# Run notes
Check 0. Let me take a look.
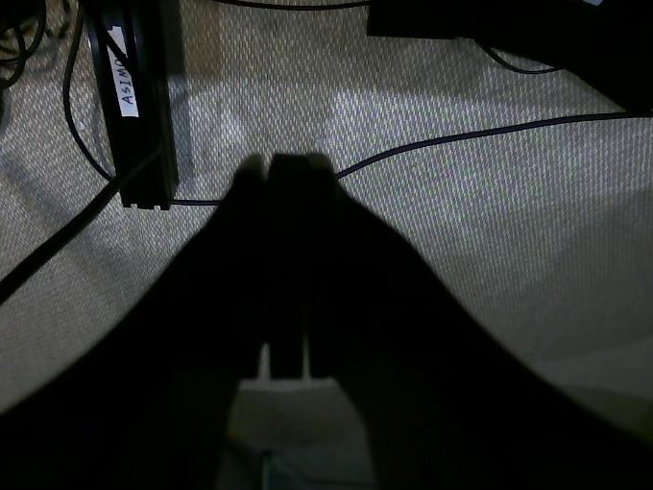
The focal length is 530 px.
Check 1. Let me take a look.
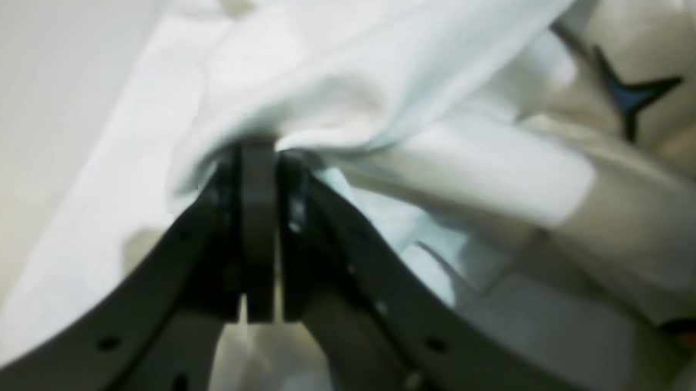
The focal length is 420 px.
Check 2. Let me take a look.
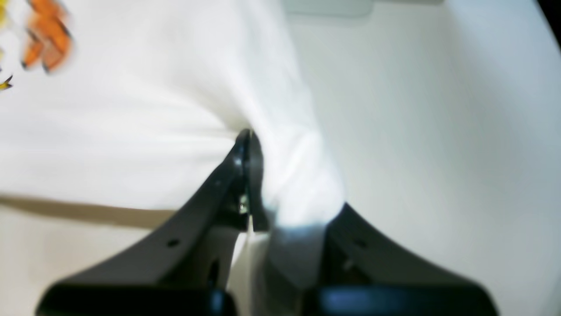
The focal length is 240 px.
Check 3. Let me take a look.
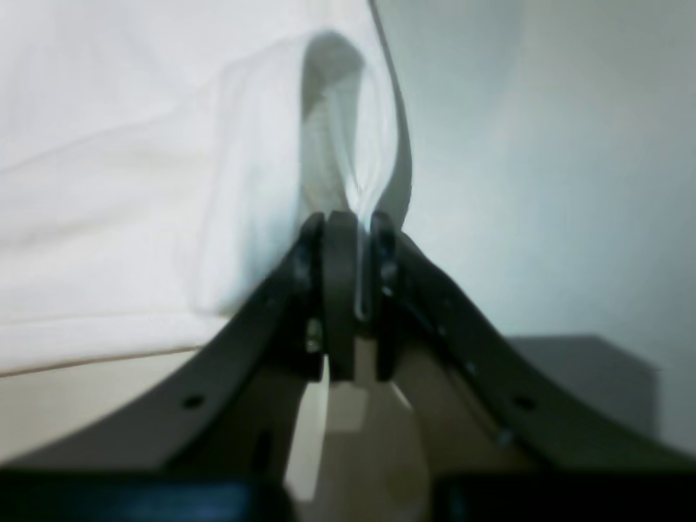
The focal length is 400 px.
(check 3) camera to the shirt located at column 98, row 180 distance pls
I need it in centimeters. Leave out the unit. 16.2
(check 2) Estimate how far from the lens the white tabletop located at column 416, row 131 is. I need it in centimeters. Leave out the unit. 29.1
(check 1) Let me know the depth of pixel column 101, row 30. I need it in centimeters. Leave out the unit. 13.9
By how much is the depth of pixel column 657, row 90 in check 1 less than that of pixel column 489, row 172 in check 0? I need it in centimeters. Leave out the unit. 47.0
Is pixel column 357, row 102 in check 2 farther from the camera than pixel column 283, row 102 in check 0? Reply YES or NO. NO.
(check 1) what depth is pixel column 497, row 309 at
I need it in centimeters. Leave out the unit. 14.4
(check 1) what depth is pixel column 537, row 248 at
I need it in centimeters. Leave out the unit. 14.8
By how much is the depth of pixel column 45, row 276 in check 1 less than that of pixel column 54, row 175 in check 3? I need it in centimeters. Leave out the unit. 3.6
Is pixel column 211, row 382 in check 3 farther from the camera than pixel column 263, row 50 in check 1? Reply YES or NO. NO.
